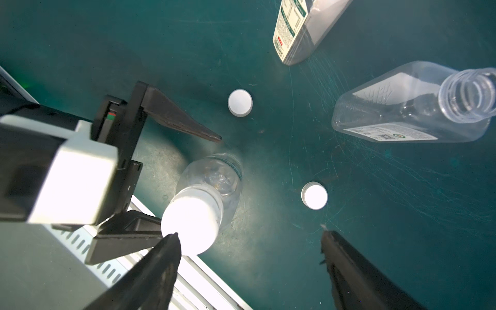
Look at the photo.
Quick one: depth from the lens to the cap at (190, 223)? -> Depth: 10.9 cm.
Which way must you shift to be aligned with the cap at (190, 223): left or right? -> Looks like left.
